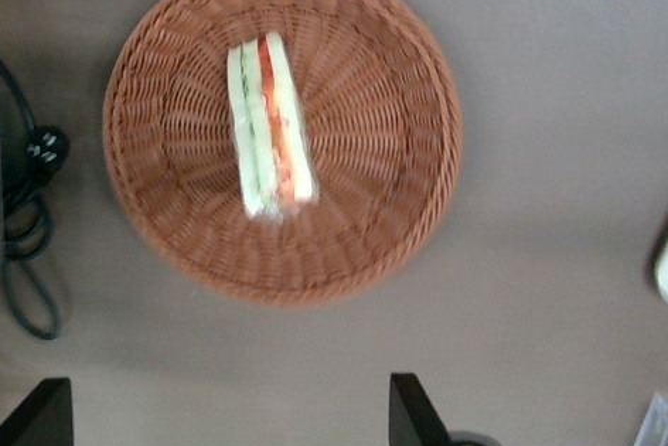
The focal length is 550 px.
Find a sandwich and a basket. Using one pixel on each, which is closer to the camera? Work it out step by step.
Sandwich: pixel (268, 128), depth ≈ 40.6 cm
Basket: pixel (164, 197), depth ≈ 48.3 cm
Comparison: 40.6 < 48.3
Answer: sandwich
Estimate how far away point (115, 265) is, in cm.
53.9
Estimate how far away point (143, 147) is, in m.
0.47
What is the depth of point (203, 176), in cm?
49.3
